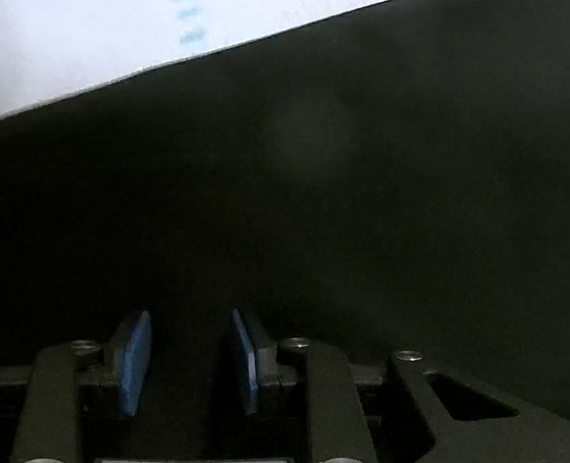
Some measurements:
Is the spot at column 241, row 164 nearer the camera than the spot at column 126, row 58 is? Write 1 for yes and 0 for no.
1
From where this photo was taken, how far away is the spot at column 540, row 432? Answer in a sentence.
That's 69 millimeters.
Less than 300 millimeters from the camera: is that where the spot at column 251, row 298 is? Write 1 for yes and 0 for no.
1
